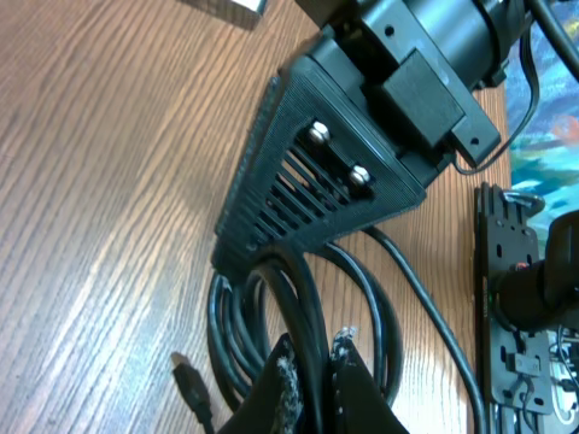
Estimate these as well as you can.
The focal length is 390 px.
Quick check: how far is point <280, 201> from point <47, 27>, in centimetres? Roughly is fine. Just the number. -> 42
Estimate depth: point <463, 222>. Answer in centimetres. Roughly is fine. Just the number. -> 45
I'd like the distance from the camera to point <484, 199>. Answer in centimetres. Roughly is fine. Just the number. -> 45
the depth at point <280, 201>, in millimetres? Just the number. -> 140
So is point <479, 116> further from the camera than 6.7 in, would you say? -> No
